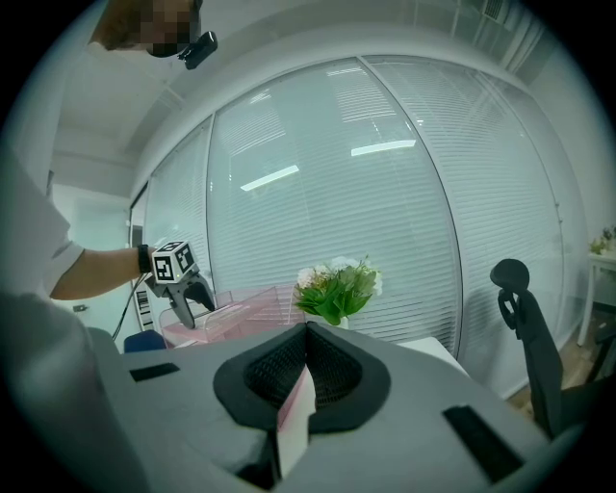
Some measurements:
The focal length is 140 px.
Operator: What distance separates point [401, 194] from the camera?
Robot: about 454 millimetres
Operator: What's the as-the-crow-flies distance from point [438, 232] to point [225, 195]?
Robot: about 937 millimetres
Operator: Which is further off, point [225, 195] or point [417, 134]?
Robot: point [225, 195]
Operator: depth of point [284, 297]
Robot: about 520 millimetres
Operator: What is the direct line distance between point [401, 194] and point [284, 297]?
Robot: about 572 millimetres
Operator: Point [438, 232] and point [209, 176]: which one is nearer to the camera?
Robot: point [438, 232]
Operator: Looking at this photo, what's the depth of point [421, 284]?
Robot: about 422 millimetres
